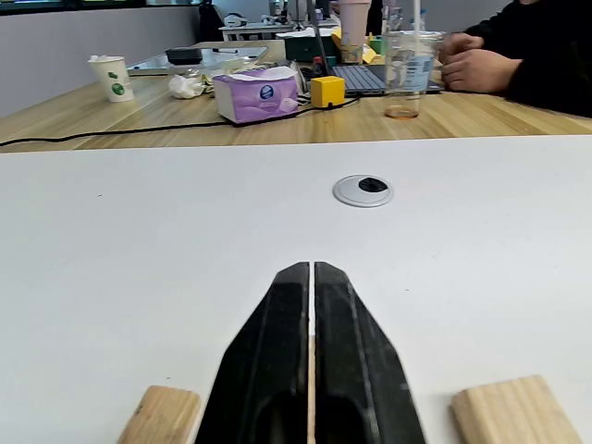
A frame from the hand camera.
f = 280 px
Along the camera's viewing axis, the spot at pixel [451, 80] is 64.0 cm out.
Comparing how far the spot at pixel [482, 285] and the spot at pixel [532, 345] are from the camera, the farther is the spot at pixel [482, 285].
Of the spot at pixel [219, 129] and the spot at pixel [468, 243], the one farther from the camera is the spot at pixel [219, 129].
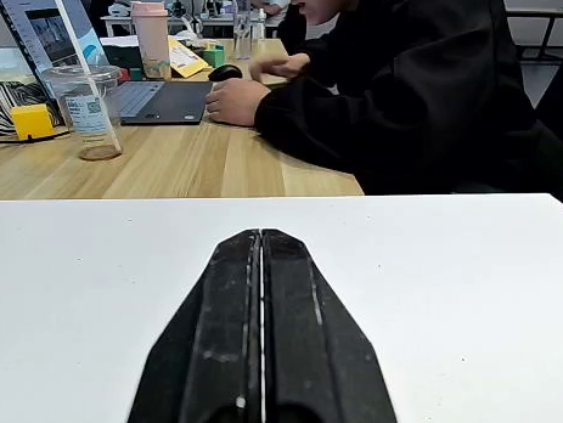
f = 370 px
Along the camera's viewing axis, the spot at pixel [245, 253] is 7.7 cm out.
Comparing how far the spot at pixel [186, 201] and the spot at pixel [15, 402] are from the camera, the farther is the spot at pixel [186, 201].
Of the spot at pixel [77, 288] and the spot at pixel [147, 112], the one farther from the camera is the spot at pixel [147, 112].
